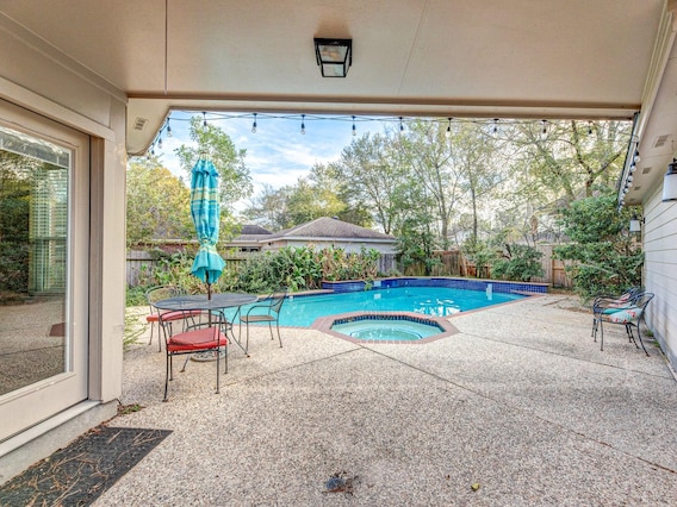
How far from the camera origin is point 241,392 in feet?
11.0

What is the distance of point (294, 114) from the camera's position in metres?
3.78

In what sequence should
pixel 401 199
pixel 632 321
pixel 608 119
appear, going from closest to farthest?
pixel 608 119
pixel 632 321
pixel 401 199

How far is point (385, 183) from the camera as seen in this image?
21.0 meters

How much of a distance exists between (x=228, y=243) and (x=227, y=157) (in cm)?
303

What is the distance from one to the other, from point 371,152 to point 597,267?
53.2ft

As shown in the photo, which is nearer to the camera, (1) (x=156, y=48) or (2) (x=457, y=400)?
(1) (x=156, y=48)

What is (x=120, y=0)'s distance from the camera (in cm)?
201

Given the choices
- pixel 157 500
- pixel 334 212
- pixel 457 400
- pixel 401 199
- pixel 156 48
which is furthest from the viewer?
pixel 334 212

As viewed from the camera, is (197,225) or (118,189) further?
(197,225)

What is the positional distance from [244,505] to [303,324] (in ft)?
17.8

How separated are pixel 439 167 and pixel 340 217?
26.3 ft

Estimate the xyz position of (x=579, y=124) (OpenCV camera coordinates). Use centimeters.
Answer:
(807, -432, 1098)

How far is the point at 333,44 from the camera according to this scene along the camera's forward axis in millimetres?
2378

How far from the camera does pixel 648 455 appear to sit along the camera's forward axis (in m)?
2.16

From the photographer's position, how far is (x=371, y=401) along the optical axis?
306 centimetres

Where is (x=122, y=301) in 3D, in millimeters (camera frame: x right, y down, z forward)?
(-1925, 430, 3126)

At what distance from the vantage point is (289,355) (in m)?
4.48

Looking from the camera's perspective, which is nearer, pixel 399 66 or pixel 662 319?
pixel 399 66

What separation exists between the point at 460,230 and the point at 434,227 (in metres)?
1.82

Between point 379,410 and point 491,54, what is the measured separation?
295 cm

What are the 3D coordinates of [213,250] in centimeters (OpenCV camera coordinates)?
(-154, -4, 429)

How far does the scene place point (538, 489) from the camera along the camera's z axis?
1.88 meters
